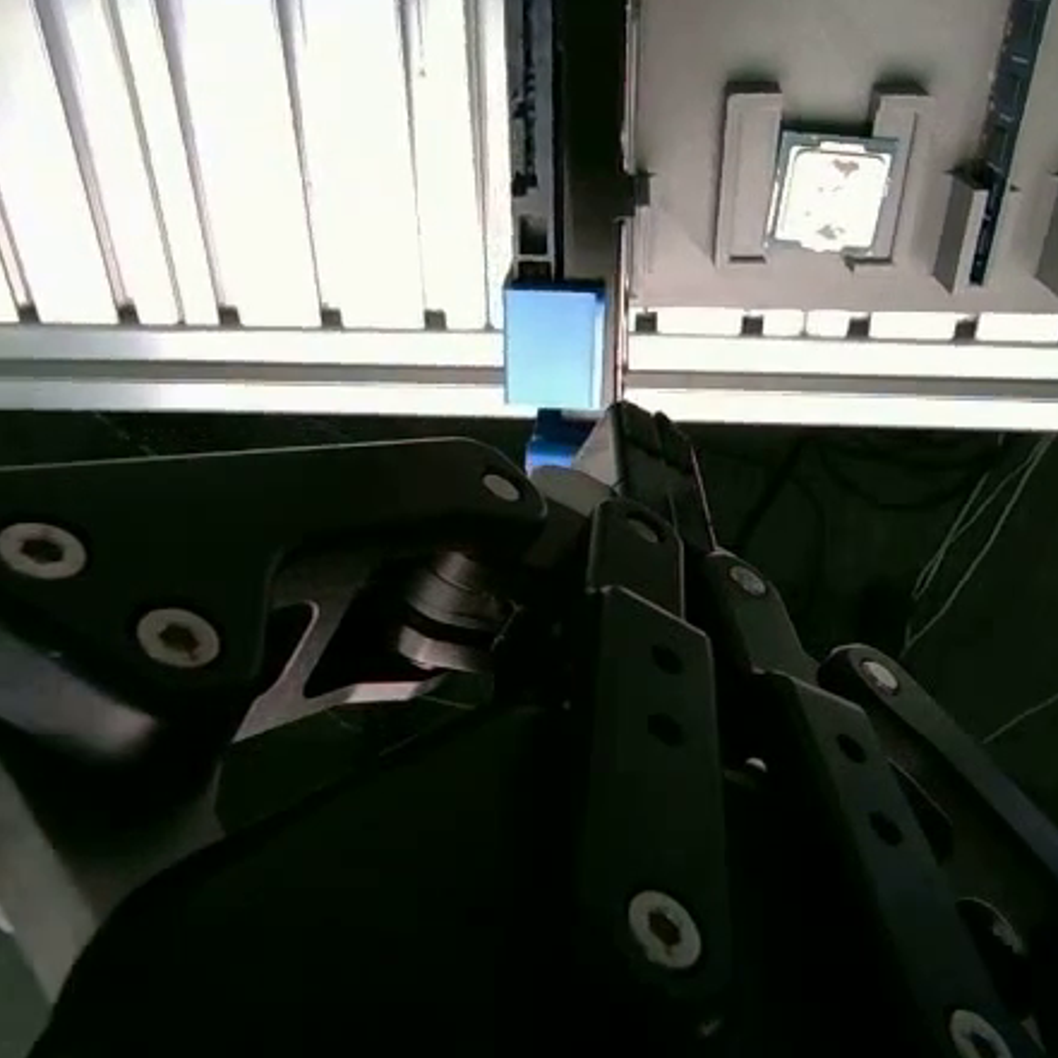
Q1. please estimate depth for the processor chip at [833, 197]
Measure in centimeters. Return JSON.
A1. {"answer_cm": 30.9}

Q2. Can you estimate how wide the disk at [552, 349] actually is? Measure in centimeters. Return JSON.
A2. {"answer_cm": 2.0}

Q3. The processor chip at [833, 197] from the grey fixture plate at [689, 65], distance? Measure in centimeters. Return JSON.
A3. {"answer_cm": 6.3}

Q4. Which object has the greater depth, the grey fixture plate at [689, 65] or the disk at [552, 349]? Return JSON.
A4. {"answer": "grey fixture plate"}

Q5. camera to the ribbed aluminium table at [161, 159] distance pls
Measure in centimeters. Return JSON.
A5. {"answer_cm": 32.9}

